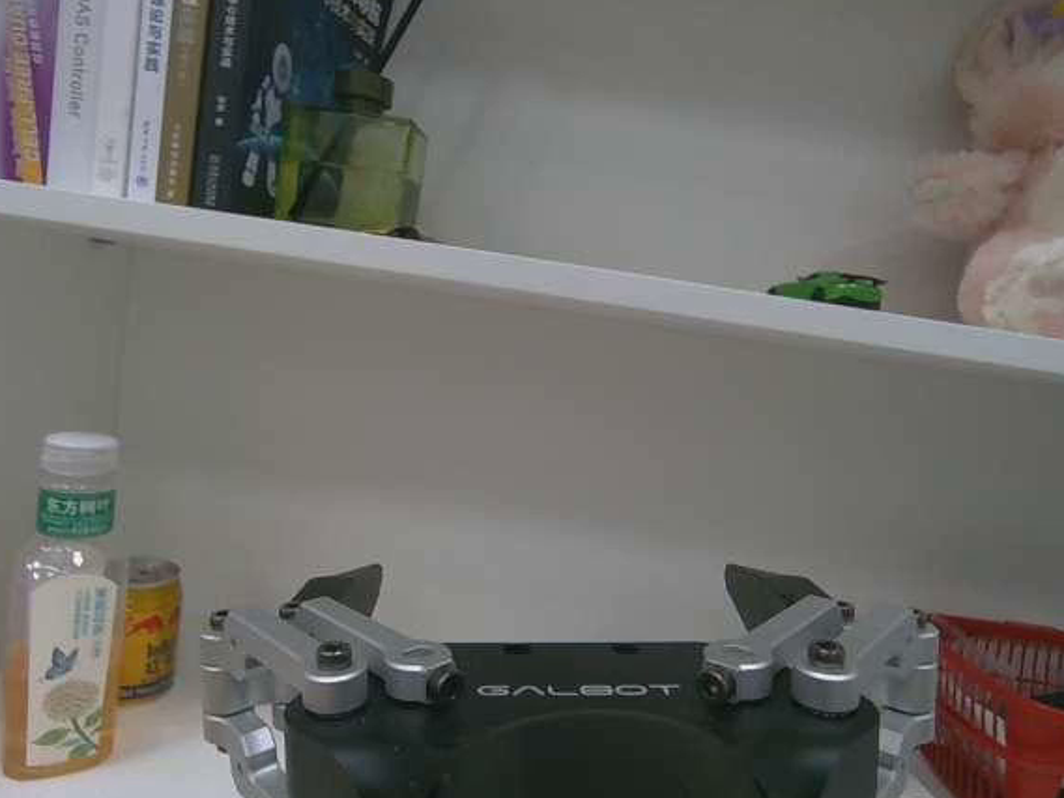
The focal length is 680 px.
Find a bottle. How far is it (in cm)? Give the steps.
Pixel: (68, 585)
Endpoints: (55, 775), (77, 434)
Size in the image = sqrt((77 - 55)^2 + (775 - 434)^2) = 342 px
Real size: about 19.7 cm
Depth = focal length * real size / size in the image = 680 * 19.7 / 342 = 39.2 cm
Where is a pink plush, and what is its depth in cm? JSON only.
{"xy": [1027, 199], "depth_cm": 44.8}
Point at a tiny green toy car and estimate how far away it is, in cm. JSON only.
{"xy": [844, 288], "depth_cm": 37.2}
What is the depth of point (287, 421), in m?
0.563
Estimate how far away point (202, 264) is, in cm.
55.1
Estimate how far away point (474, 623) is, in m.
0.577
